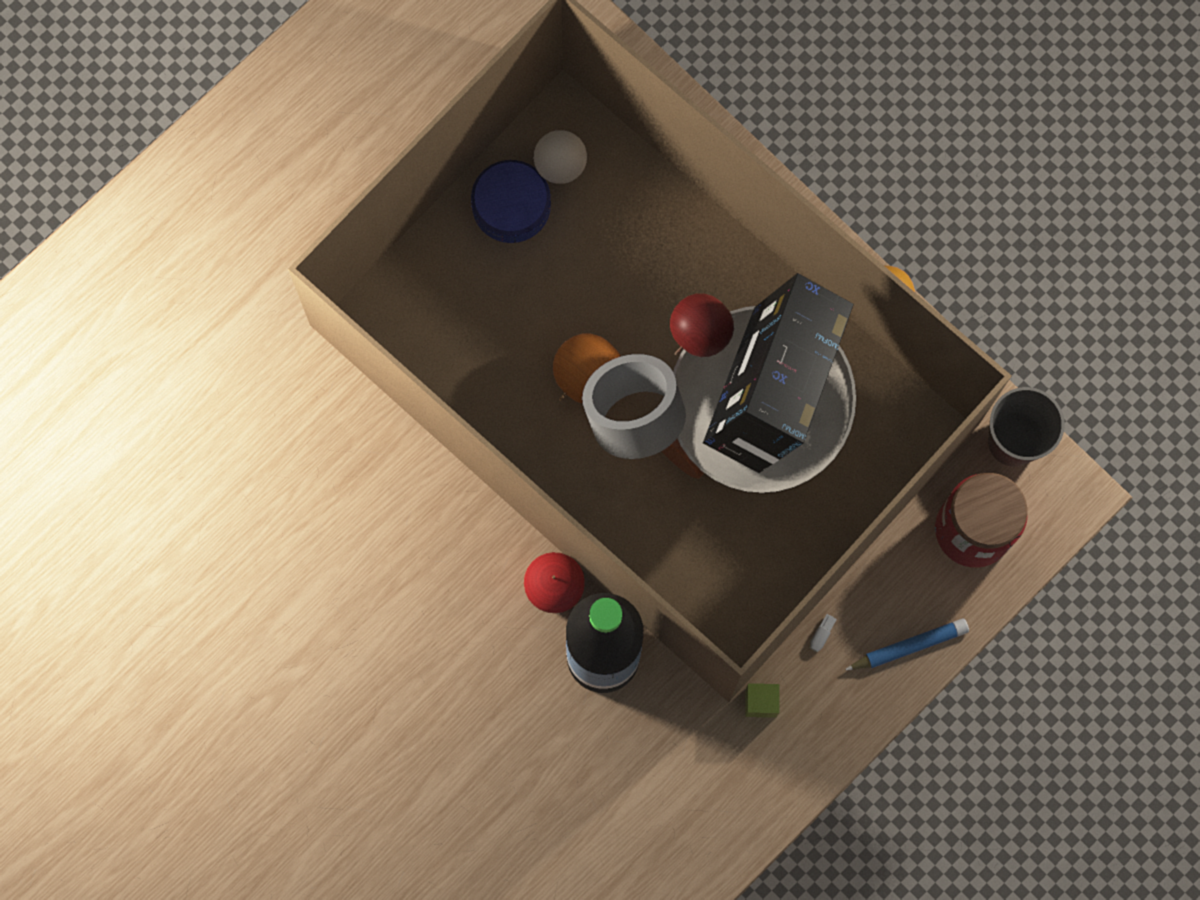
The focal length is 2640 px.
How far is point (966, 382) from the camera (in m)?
2.71
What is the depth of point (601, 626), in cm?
246.0
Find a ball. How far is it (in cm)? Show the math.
Position in the image: (560, 157)
Endpoints: (560, 130), (560, 183)
Size in the image = 183 − 130 = 53 px
True size ≈ 5.6 cm
Depth = focal length × true size / size in the image = 2640 × 5.6 / 53 = 278.9 cm
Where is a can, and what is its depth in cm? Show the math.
Position in the image: (510, 201)
Endpoints: (511, 160), (511, 242)
Size in the image = 242 − 160 = 82 px
True size ≈ 8.9 cm
Depth = focal length × true size / size in the image = 2640 × 8.9 / 82 = 286.5 cm
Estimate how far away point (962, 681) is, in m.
3.42
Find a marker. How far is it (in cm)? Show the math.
Position in the image: (912, 645)
Endpoints: (846, 669), (967, 624)
Size in the image = √((967 − 846)² + (669 − 624)²) = 129 px
True size ≈ 13.4 cm
Depth = focal length × true size / size in the image = 2640 × 13.4 / 129 = 274.2 cm
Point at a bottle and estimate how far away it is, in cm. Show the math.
Position in the image: (604, 642)
Endpoints: (566, 643), (642, 643)
Size in the image = 642 − 566 = 76 px
True size ≈ 7.4 cm
Depth = focal length × true size / size in the image = 2640 × 7.4 / 76 = 257.1 cm
